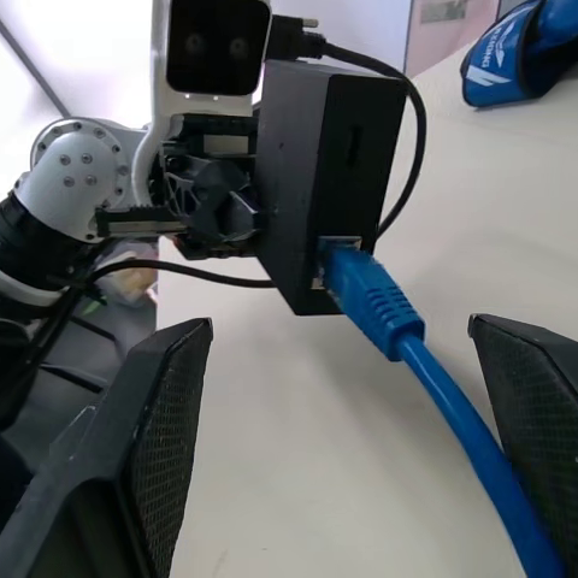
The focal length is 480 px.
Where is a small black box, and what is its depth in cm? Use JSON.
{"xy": [330, 121], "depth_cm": 11.6}
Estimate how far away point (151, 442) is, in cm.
6.4
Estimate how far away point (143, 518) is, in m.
0.062
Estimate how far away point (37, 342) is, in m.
0.319
